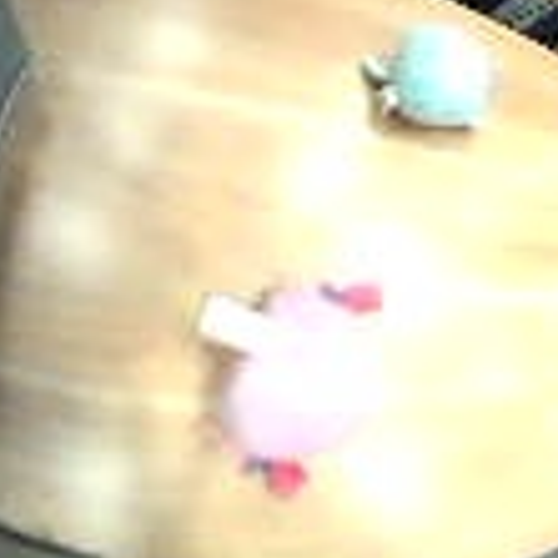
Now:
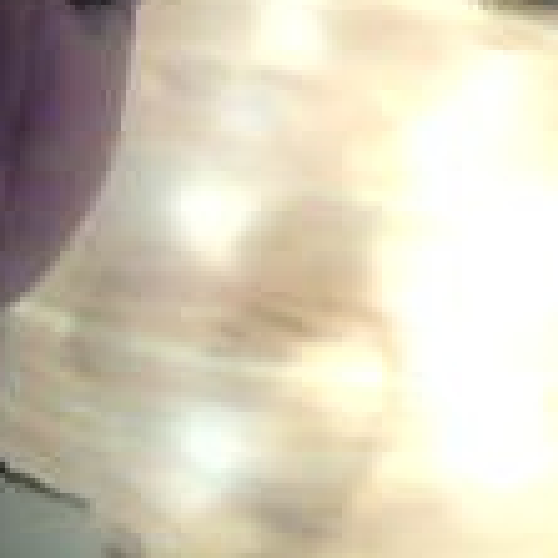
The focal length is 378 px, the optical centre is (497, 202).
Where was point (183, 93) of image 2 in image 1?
[153, 201]
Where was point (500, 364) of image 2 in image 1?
[394, 391]
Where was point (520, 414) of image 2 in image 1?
[409, 422]
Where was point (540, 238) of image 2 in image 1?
[416, 307]
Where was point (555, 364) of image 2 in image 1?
[430, 388]
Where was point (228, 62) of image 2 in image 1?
[187, 177]
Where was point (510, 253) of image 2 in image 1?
[397, 318]
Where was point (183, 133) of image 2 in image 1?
[158, 235]
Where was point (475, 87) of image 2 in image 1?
[371, 200]
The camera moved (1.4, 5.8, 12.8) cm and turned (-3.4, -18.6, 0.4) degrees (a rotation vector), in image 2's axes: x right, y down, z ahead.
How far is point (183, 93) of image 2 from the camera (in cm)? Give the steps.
Match in image 1: (153, 201)
Lens distortion: too large to triangulate
Depth ~ 20.4 cm
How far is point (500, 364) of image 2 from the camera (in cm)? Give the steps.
Match in image 1: (394, 391)
Lens distortion: too large to triangulate
Depth ~ 22.0 cm
